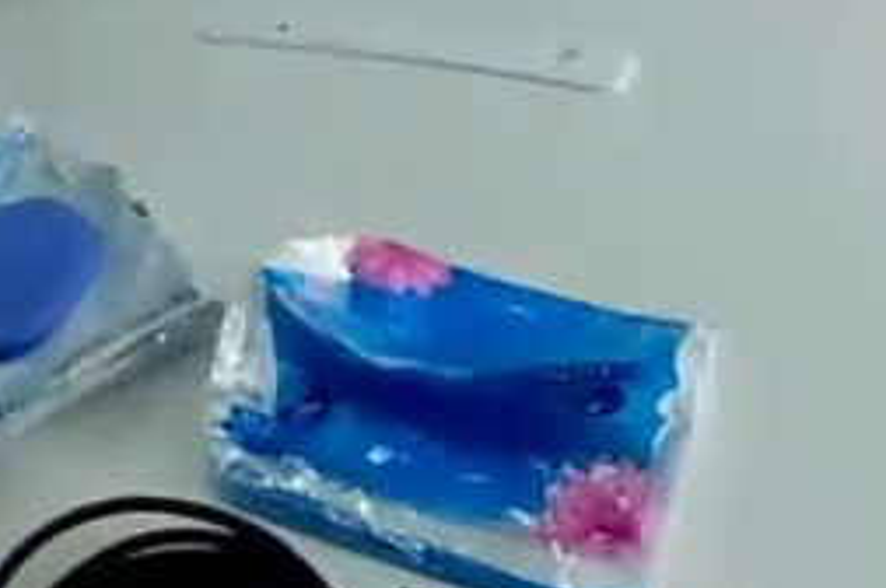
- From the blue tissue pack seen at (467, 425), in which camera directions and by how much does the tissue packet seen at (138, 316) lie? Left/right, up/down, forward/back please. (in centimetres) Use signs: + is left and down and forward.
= (11.2, -3.0, 4.8)
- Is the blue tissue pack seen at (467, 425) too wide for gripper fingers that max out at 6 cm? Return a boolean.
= True
